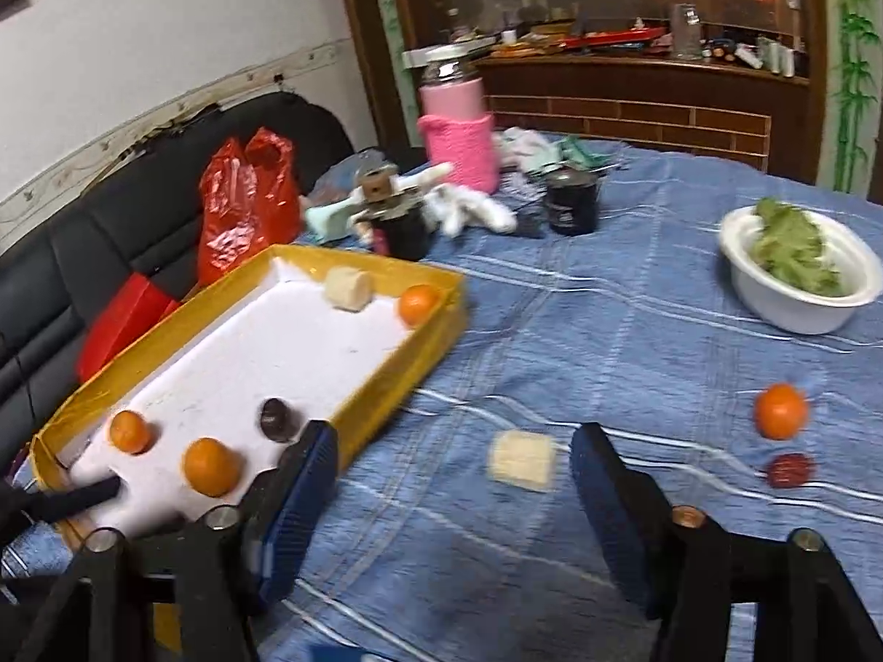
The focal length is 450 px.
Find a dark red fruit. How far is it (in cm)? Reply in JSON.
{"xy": [788, 468], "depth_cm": 18.2}
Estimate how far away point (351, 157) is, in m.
1.210
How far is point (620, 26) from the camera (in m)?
1.044
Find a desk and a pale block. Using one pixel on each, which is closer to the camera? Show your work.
Desk: at (622, 336), depth ≈ 30.2 cm
Pale block: at (523, 463), depth ≈ 21.7 cm
Comparison: 21.7 < 30.2
Answer: pale block
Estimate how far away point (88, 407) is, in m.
0.277
